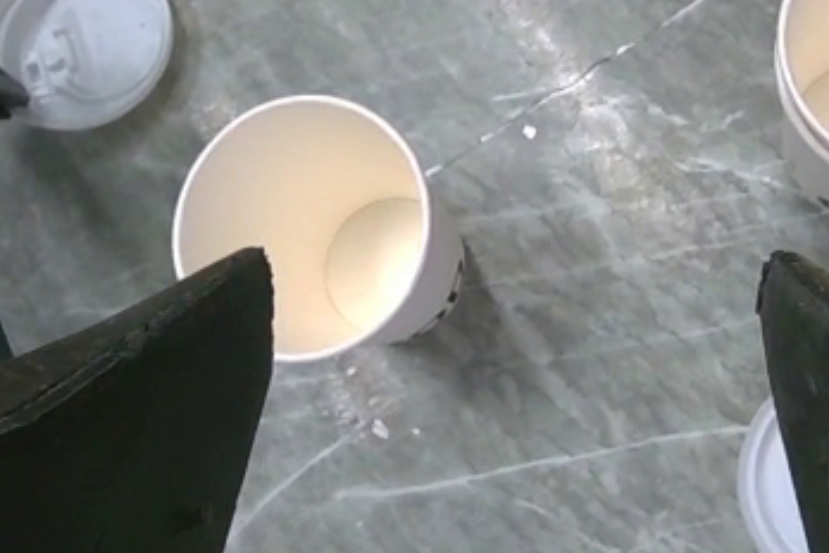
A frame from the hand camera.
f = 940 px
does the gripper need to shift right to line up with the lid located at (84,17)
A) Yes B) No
B
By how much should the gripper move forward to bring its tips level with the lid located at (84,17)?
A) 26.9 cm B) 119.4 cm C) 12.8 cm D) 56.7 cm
A
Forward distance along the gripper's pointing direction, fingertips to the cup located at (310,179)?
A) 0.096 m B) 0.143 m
B
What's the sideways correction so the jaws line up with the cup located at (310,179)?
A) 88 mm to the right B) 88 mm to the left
B
